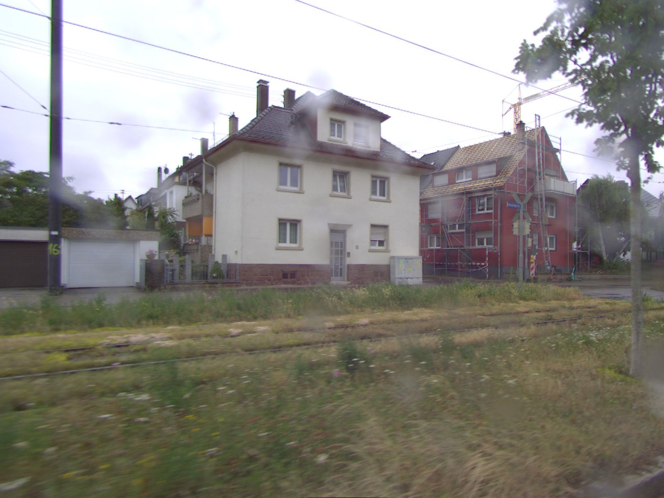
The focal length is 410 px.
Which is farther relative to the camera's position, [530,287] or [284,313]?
[530,287]

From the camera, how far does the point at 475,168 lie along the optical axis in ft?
111

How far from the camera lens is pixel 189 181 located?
2923 cm

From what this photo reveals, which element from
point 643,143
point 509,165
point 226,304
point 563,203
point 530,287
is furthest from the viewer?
point 563,203

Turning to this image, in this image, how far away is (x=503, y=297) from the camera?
14.7 m

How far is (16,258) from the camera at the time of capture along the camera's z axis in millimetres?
19006

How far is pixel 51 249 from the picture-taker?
15925 mm

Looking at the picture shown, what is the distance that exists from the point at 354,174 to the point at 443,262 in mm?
16137

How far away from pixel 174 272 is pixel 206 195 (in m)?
4.80

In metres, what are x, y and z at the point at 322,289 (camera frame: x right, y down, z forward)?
(-0.29, 1.21, 12.68)

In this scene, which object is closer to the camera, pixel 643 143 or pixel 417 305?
pixel 643 143

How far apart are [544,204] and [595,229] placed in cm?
634

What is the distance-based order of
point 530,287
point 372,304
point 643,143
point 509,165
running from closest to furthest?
point 643,143 < point 372,304 < point 530,287 < point 509,165

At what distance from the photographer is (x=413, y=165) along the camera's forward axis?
24.0 meters

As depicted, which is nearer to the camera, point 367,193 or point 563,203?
point 367,193

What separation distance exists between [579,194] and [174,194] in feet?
115

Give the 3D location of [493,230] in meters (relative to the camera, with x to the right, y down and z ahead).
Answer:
(12.70, -1.37, 31.54)

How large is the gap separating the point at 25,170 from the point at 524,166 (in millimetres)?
35135

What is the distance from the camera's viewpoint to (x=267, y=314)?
10.5m

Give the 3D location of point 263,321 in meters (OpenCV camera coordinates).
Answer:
(-1.52, 1.58, 9.24)

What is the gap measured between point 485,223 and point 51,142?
28102 millimetres

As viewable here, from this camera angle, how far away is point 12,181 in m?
25.1

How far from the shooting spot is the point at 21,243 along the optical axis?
19.1 m
